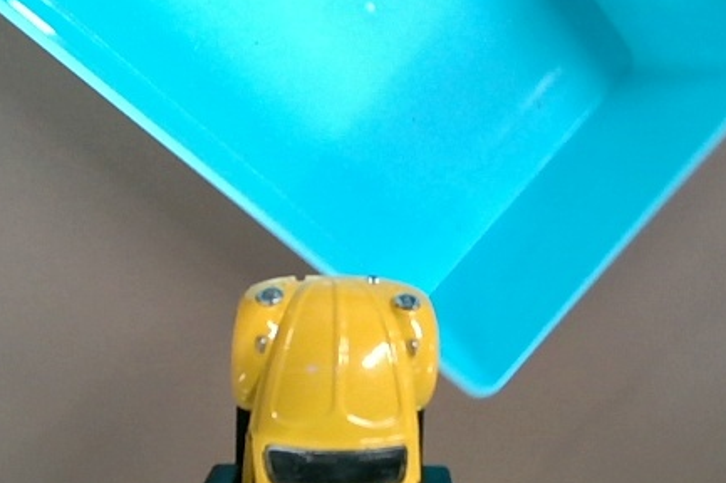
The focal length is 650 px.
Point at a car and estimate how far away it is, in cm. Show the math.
Position in the image: (332, 354)
Opposite edges: (242, 470), (420, 472)
Span in pixels = √((420 − 242)² + (472 − 470)²) = 178 px
True span ≈ 3.9 cm
Distance from the camera = focal length × true span ÷ span in pixels = 650 × 3.9 ÷ 178 = 14.2 cm
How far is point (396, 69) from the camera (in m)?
0.38
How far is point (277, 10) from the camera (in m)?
0.35
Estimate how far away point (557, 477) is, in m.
0.52
